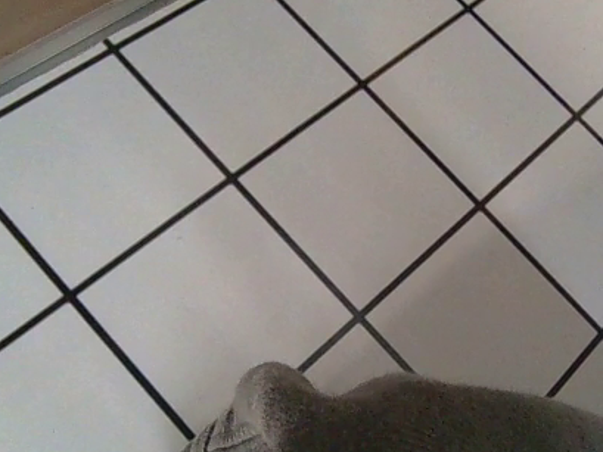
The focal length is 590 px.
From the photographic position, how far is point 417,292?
0.31m

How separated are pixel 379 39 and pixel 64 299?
0.774 ft

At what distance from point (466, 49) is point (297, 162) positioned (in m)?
0.14

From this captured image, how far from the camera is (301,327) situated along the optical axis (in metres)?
0.29

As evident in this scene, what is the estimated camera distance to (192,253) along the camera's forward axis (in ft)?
0.97

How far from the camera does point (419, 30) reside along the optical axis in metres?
0.37

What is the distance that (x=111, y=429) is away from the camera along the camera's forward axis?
0.26 meters

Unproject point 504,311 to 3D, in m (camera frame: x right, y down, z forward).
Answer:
(0.111, 0.047, 0.310)

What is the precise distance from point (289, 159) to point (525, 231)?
14.1 centimetres

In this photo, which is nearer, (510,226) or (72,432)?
(72,432)

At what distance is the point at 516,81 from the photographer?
371 millimetres

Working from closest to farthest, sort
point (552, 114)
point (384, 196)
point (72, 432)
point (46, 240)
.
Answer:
point (72, 432) < point (46, 240) < point (384, 196) < point (552, 114)

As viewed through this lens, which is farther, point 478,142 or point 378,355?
point 478,142

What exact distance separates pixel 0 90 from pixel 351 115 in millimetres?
187

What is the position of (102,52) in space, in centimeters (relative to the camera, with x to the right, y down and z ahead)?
(-10.8, -9.4, 33.4)

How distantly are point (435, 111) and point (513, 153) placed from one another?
0.177 ft

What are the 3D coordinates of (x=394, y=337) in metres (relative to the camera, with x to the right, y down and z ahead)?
(0.048, 0.058, 0.295)

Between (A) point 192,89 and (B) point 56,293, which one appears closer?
(B) point 56,293

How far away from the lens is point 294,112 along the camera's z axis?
13.28 inches

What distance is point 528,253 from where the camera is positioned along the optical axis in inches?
12.82

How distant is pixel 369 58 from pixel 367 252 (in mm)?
125

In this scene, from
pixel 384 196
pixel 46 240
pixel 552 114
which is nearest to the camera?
pixel 46 240

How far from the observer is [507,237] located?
328 mm
